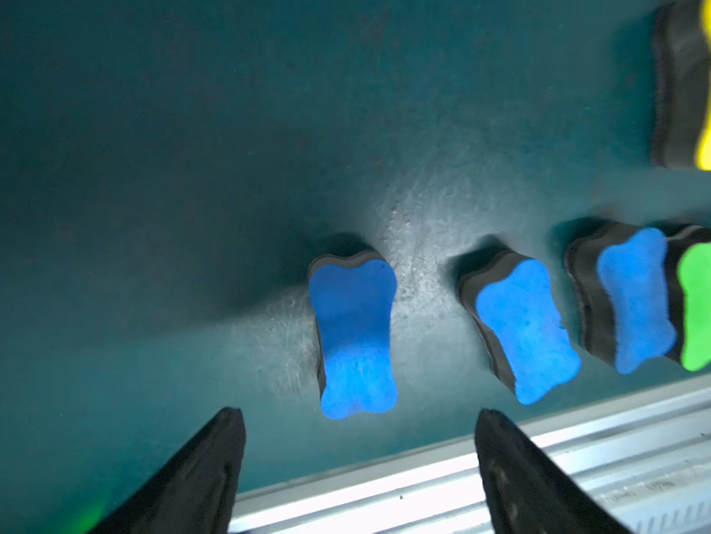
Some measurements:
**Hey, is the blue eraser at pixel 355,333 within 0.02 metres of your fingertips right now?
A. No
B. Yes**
A

